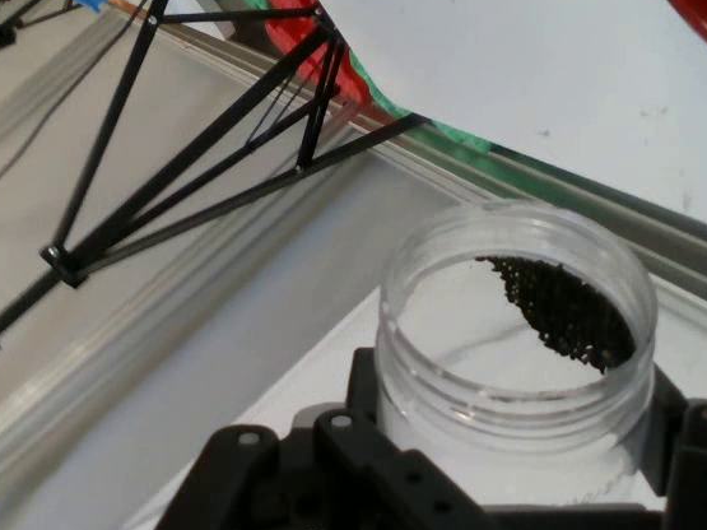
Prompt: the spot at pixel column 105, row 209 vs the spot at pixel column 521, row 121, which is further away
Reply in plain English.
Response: The spot at pixel column 105, row 209 is more distant.

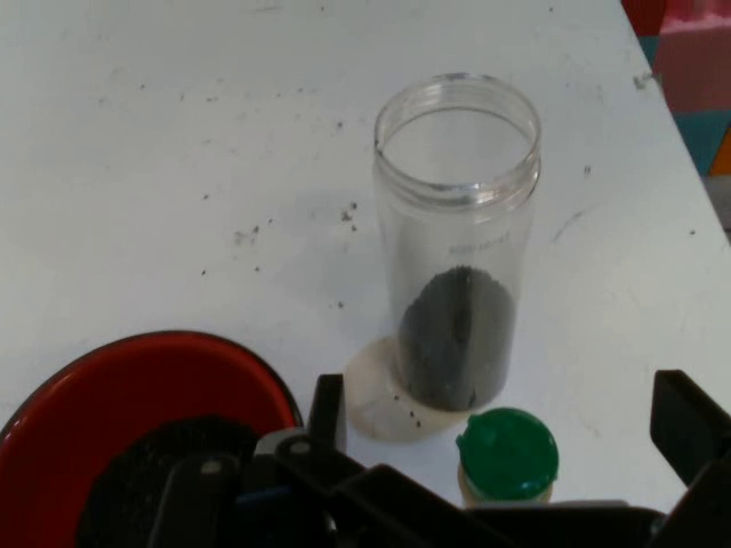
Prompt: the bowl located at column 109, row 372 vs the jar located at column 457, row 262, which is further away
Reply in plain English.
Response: The bowl is more distant.

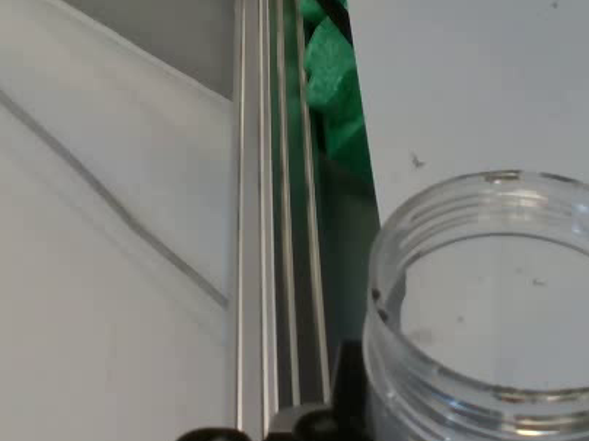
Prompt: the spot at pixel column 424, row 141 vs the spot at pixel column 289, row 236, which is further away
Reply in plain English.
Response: The spot at pixel column 289, row 236 is more distant.

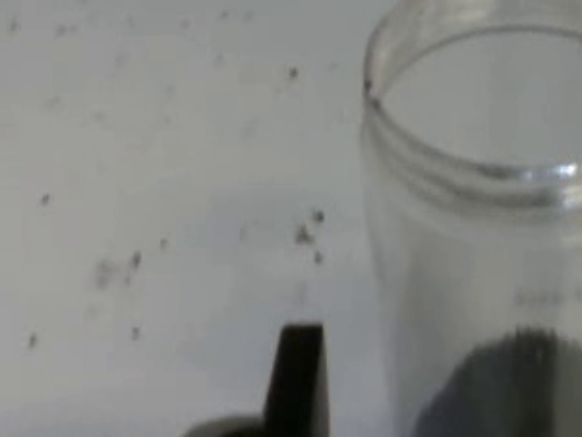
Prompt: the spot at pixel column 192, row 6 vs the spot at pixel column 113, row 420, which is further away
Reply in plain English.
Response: The spot at pixel column 192, row 6 is more distant.

